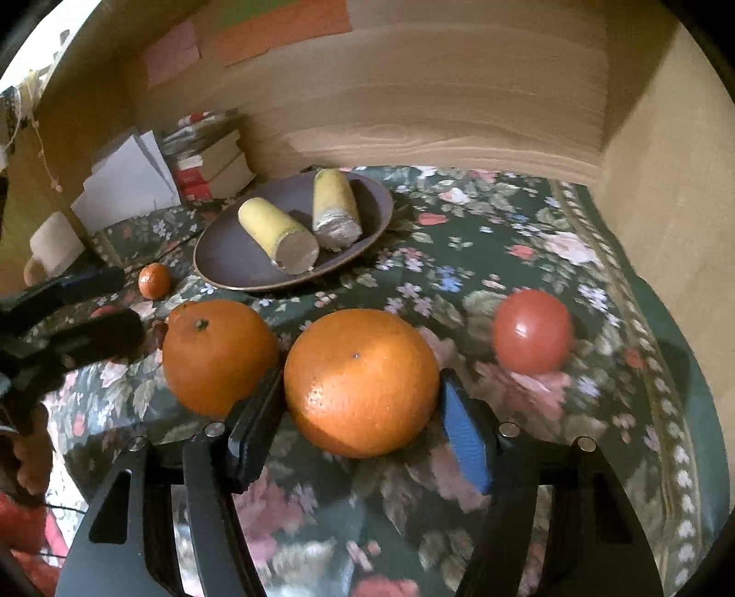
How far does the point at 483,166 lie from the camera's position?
303 mm

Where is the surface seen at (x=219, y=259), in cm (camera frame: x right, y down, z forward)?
(-13.1, -4.3, 24.2)

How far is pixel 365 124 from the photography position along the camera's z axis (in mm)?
313

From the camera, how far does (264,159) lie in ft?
1.269

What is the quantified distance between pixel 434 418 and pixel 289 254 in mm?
148

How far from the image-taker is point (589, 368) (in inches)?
5.00

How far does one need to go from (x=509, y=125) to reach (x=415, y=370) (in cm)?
32.9

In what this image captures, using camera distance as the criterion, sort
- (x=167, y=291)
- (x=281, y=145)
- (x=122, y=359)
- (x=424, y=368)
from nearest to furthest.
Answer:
(x=424, y=368) → (x=122, y=359) → (x=167, y=291) → (x=281, y=145)

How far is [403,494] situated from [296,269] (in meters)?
0.165

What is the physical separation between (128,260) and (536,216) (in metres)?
0.533

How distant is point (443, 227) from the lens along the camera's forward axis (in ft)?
0.778

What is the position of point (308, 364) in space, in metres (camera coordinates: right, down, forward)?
(-0.018, 0.022, 0.100)

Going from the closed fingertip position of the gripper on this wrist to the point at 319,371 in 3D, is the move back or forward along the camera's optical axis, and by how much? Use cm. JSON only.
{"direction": "back", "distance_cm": 3.2}

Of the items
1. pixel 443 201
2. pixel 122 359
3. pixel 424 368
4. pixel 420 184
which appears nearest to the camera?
pixel 424 368

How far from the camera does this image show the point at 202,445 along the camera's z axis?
6.5cm

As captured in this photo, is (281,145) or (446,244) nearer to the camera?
(446,244)

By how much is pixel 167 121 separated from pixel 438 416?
0.591 metres

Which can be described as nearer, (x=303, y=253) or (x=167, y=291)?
(x=303, y=253)

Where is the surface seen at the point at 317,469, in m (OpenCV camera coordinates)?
(-0.020, 0.078, 0.117)

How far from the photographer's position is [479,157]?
30.1cm

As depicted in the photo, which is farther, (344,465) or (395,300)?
(395,300)

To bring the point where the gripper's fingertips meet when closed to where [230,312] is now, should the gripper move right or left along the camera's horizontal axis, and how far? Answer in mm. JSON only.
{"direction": "left", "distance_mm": 66}

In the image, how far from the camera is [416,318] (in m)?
0.178

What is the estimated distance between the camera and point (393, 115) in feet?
0.967

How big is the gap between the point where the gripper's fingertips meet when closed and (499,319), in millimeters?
76

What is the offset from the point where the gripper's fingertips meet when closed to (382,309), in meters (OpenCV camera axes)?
(0.014, -0.034, 0.056)

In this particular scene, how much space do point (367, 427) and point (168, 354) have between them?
0.344 ft
